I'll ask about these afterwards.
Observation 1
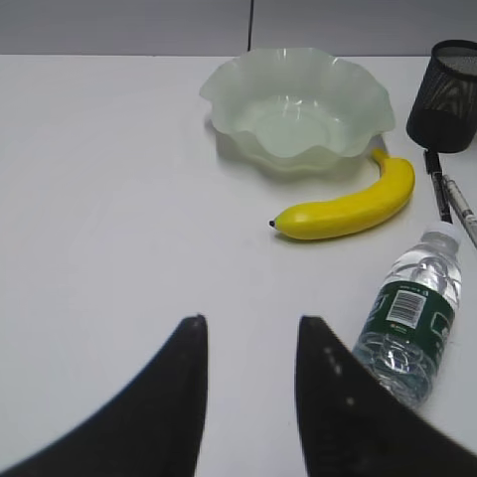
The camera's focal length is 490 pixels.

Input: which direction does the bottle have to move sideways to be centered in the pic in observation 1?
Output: Left
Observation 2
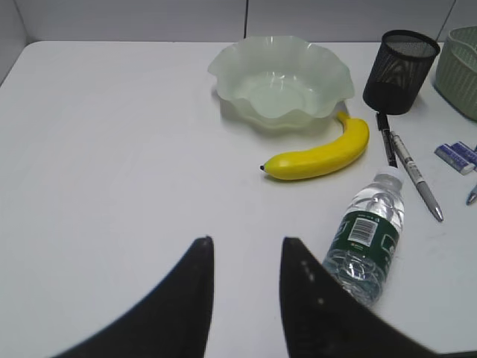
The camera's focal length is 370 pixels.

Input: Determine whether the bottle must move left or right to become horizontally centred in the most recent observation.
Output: Left
